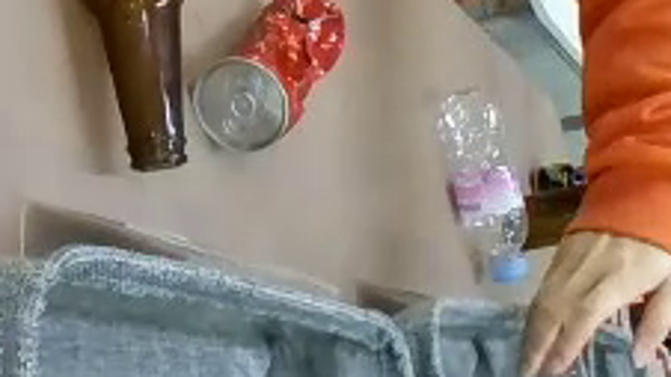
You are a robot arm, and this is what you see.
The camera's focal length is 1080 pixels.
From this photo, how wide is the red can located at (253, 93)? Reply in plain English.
Around 4.6 cm, I'd say.

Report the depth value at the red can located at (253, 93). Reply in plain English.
It's 53.7 cm away.

